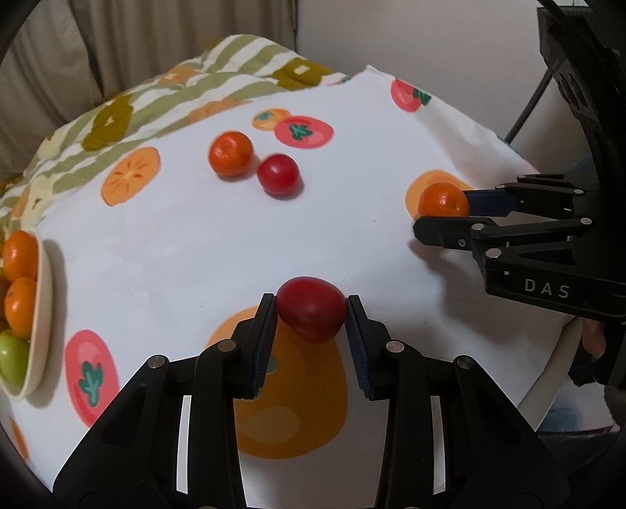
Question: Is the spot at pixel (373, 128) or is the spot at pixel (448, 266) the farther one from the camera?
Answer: the spot at pixel (373, 128)

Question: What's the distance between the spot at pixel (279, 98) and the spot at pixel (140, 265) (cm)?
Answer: 25.0 cm

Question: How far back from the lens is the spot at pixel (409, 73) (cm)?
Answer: 61.9 cm

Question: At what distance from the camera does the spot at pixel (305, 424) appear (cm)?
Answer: 10.8 cm

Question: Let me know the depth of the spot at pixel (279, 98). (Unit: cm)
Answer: 27.0 cm

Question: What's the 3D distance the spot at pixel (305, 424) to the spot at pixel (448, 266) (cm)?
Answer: 14.6 cm

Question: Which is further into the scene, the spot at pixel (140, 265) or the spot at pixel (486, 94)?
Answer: the spot at pixel (486, 94)

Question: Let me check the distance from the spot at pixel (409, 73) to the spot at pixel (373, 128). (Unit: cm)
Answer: 63.8 cm

